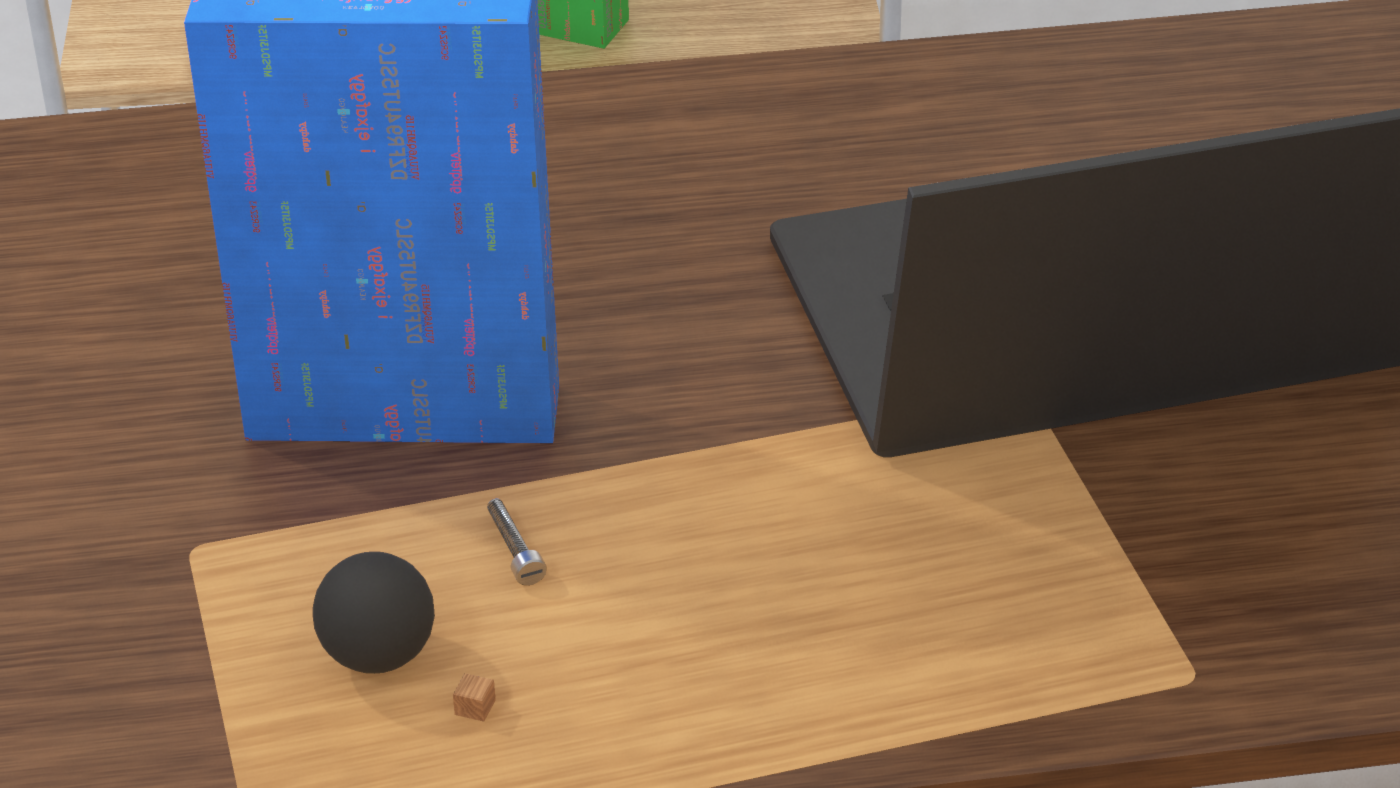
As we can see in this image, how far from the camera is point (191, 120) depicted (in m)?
2.02

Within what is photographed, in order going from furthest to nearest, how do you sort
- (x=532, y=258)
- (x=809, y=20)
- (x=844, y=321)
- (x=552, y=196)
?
(x=809, y=20) > (x=552, y=196) > (x=844, y=321) > (x=532, y=258)

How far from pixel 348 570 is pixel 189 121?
0.58m

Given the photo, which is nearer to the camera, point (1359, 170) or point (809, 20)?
point (1359, 170)

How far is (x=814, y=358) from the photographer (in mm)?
1798

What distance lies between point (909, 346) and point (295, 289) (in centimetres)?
35.8

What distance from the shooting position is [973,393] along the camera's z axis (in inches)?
66.58

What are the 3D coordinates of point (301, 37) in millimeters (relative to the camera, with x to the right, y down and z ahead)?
(-217, -194, 1561)

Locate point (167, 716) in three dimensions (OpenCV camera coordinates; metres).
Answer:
(-0.290, 0.176, 1.558)

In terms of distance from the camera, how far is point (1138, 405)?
174.3cm

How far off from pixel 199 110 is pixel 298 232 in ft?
0.31

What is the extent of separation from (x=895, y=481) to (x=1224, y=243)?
239mm

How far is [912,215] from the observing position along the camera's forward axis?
1.55 meters

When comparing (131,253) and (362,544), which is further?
(131,253)

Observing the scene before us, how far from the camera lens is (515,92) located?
1579mm

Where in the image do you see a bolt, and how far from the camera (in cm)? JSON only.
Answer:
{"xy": [524, 558], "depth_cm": 162.6}

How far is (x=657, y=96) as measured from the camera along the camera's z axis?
6.684 feet

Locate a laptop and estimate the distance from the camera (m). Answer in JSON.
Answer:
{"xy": [1108, 283], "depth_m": 1.643}

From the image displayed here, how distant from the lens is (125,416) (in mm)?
1762
